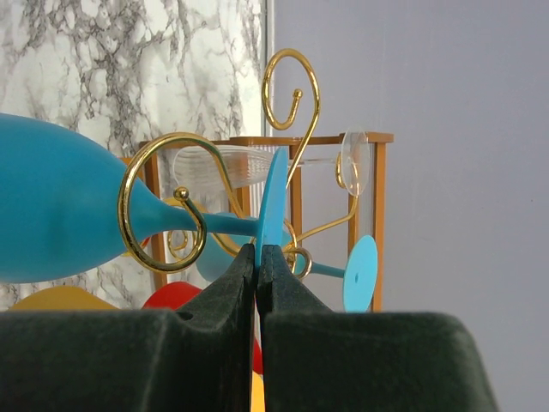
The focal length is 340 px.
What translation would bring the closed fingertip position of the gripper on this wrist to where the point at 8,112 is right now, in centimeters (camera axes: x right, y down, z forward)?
(-27.8, -12.0, 20.5)

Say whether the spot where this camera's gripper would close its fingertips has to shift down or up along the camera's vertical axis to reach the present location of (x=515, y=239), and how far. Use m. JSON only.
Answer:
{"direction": "down", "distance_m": 0.031}

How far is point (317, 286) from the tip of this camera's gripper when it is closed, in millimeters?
487

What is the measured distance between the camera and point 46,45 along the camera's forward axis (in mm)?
379

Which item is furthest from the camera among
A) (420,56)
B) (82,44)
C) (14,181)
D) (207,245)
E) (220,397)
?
(420,56)

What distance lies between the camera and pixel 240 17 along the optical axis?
2.067 feet

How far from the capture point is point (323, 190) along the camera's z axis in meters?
0.685

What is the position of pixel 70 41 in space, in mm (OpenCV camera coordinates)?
(-245, -198, 398)

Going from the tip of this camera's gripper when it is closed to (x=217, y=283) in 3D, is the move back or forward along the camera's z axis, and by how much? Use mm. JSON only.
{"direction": "back", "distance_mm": 52}

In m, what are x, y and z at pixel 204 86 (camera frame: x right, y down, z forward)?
(-0.122, -0.206, 0.572)

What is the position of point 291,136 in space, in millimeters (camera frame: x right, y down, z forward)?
(32, -151, 716)

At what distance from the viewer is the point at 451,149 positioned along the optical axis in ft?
1.783

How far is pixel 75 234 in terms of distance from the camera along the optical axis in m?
0.136

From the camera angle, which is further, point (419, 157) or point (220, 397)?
point (419, 157)

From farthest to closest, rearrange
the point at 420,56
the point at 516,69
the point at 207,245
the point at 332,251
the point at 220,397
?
the point at 332,251 → the point at 420,56 → the point at 516,69 → the point at 207,245 → the point at 220,397

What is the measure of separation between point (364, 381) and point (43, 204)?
0.465 feet

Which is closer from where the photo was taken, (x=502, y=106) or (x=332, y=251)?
(x=502, y=106)

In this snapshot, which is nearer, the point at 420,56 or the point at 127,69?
the point at 127,69

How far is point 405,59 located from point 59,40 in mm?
511

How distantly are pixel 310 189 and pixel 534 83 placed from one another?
0.399 meters

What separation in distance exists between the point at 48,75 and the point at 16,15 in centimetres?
6.0

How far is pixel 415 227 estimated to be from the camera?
588 millimetres

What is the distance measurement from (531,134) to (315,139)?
0.313m

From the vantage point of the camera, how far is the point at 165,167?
522mm

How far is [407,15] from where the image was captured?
1.849 ft

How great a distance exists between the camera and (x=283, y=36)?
0.706 m

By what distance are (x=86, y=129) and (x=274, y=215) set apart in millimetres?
371
